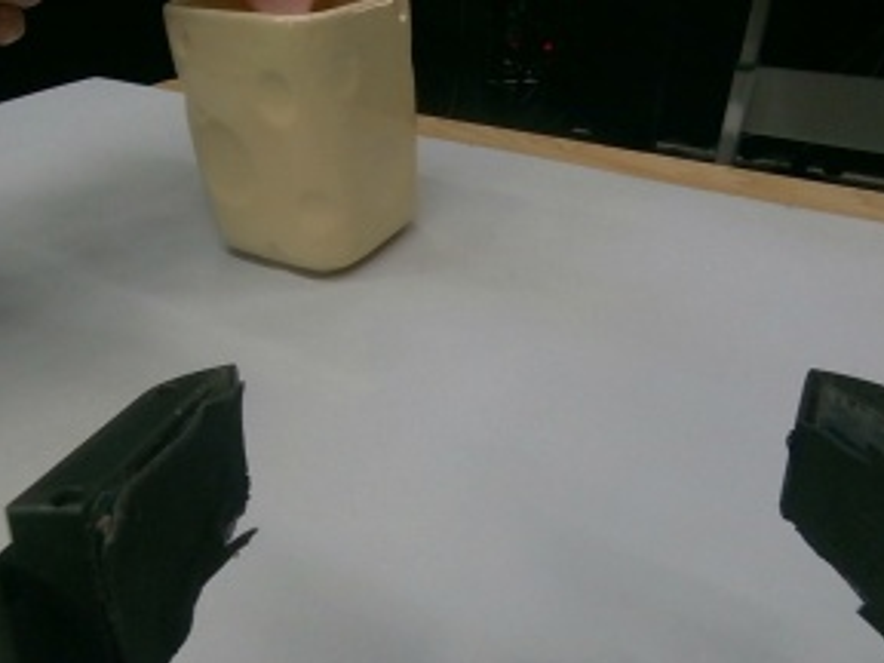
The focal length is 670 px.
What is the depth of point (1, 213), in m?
0.376
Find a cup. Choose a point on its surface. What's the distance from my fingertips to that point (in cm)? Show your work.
Where the fingertips would meet: pixel (499, 407), depth ≈ 11.2 cm
Cup: pixel (296, 81), depth ≈ 25.1 cm
Forward = object depth - fingertip depth = 25.1 - 11.2 = 13.9 cm
Right of the fingertips ≈ -6.6 cm
Down from the fingertips ≈ -11.5 cm
Straight-line distance = √(forward² + right² + down²) = √(13.9² + (-6.6)² + (-11.5)²) = 19.2 cm
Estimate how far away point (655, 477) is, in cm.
20.7
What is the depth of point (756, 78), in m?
1.512
